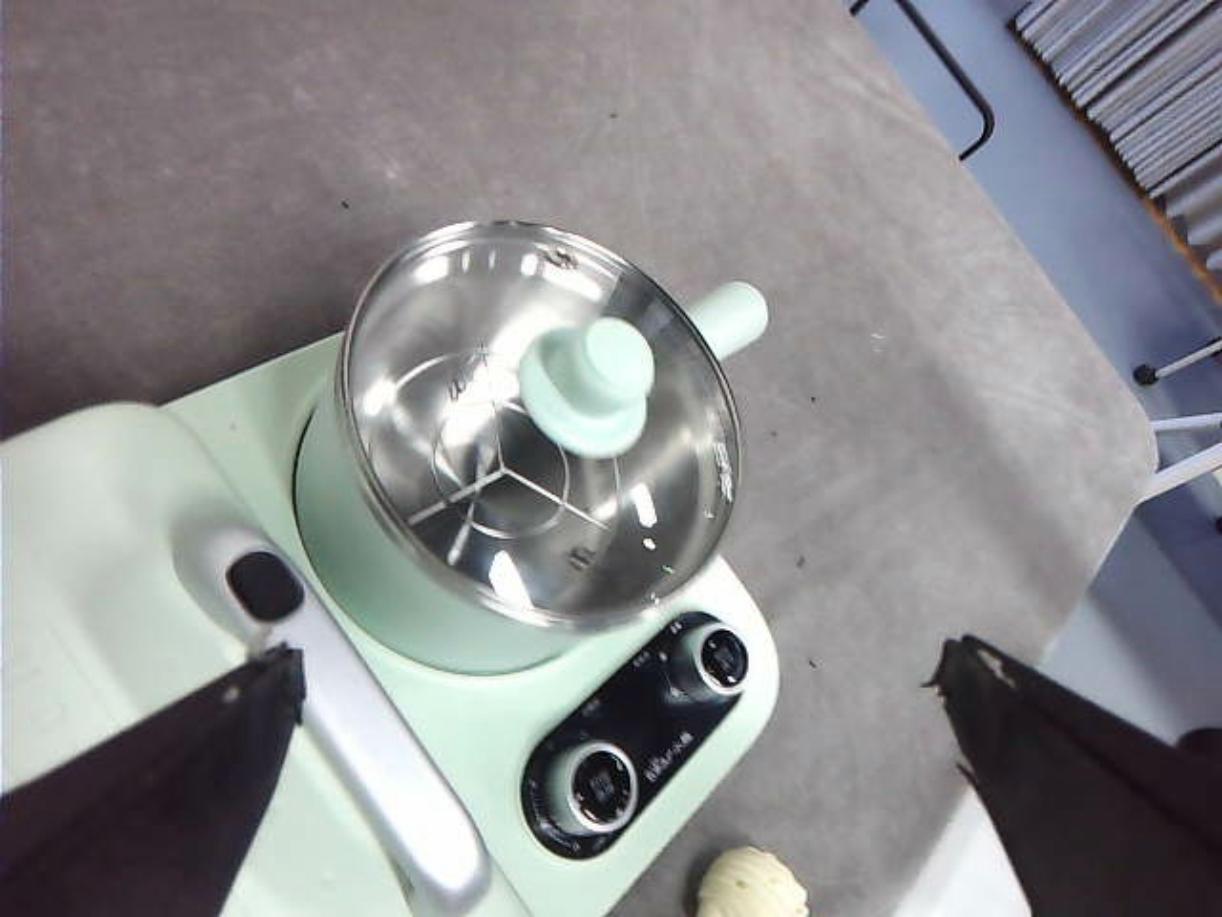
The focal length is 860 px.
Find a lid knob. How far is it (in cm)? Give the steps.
Position in the image: (583, 377)
Edges: (520, 387), (652, 387)
Size in pixels = 652 - 520 = 132 px
True size: about 4.4 cm
Depth = focal length * true size / size in pixels = 860 * 4.4 / 132 = 28.7 cm
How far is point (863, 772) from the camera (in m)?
0.50
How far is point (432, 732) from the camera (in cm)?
33.5
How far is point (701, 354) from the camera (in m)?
0.36
